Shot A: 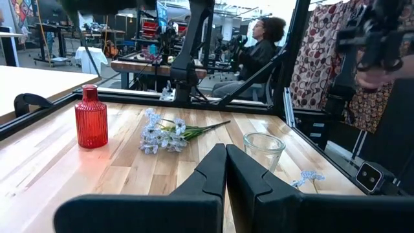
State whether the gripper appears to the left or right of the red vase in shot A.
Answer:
Right.
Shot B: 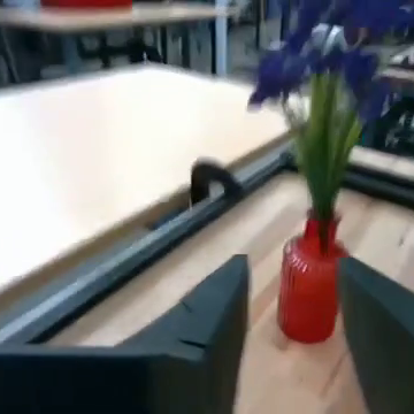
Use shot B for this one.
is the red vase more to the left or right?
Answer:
Right.
